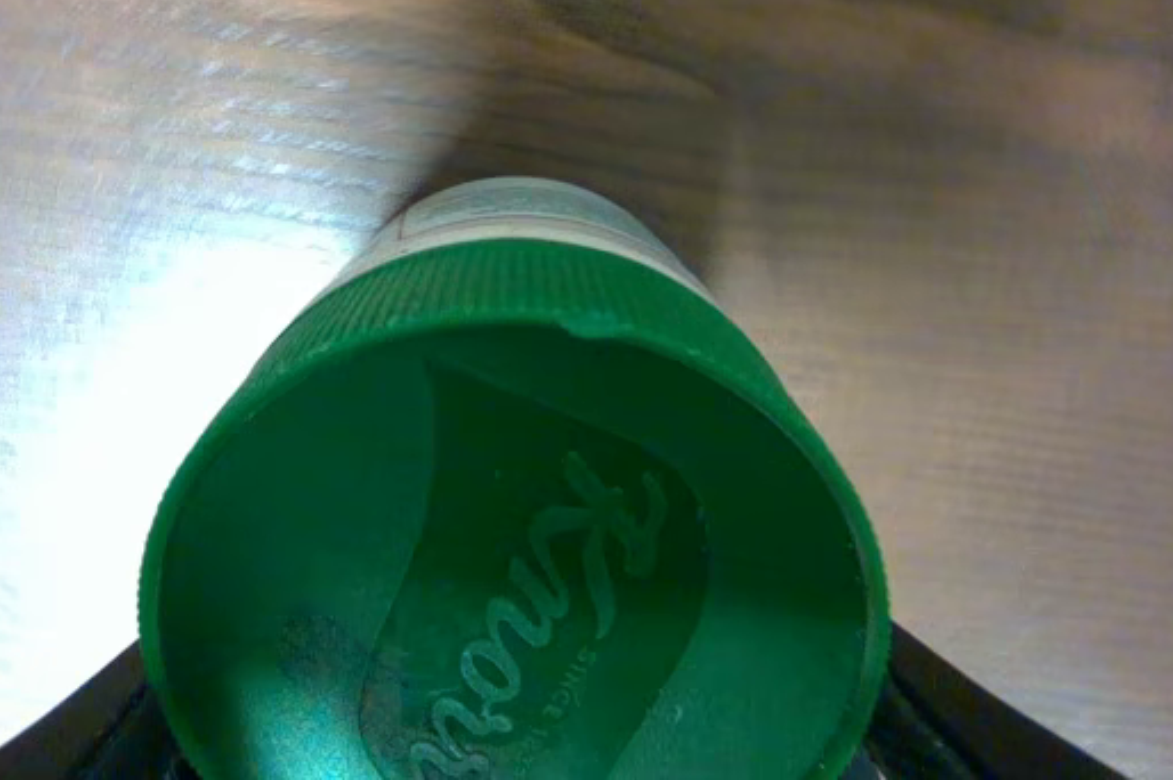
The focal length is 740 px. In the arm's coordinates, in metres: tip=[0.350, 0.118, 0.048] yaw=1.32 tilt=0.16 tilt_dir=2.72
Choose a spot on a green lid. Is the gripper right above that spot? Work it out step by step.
Green lid: pixel (512, 564)
Going straight down, the gripper lands at: (486, 637)
Offset right in the picture ≈ 0.003 m
Offset up in the picture ≈ 0.021 m
Picture right, in the arm's axes = (cos(yaw), sin(yaw)) = (cos(1.32), sin(1.32)) = (0.248, 0.969)
Picture up, in the arm's axes = (-sin(yaw), cos(yaw)) = (-0.969, 0.248)
Move = offset right · picture right + offset up · picture up = 0.003 · (0.248, 0.969) + 0.021 · (-0.969, 0.248) = (-0.020, 0.008) m
New position = tip + move = (0.350, 0.118) + (-0.020, 0.008) = (0.330, 0.126) m
Length of the move = √((-0.020)² + 0.008²) = 0.022 m
Lined up (within 0.02 m)? 0.022 ≥ 0.02, so no
